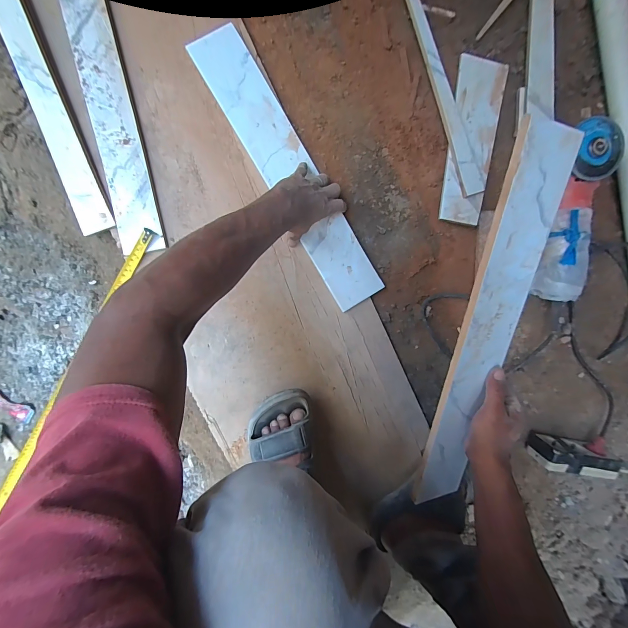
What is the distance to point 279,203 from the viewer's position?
0.367m

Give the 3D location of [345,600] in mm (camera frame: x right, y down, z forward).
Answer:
(15, 136, 143)

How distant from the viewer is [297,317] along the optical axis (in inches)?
20.51

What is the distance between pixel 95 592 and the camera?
116 millimetres

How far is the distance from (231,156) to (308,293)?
0.859 feet

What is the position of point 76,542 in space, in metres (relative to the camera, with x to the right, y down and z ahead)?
(-0.099, 0.095, 0.126)

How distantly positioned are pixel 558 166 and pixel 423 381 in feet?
1.253

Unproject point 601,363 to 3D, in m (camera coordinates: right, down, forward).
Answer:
(0.565, 0.098, 0.593)

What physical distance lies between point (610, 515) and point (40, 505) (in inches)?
39.00

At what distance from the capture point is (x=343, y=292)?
519 mm

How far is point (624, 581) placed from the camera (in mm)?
663

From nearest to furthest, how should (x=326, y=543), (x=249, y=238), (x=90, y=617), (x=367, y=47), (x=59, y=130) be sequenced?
(x=90, y=617) < (x=326, y=543) < (x=249, y=238) < (x=59, y=130) < (x=367, y=47)

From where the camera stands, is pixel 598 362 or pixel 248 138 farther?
pixel 598 362

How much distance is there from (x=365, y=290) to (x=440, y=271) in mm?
152

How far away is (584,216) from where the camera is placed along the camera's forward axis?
0.494 m

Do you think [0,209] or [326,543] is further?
[0,209]

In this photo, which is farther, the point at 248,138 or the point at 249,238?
the point at 248,138

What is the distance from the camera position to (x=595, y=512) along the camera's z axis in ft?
2.138

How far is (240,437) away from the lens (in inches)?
20.34

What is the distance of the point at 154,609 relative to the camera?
123 millimetres

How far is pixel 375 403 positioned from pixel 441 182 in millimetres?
406

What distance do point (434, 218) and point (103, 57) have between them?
59.1cm

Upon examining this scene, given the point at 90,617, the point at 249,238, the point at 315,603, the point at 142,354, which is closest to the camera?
the point at 90,617
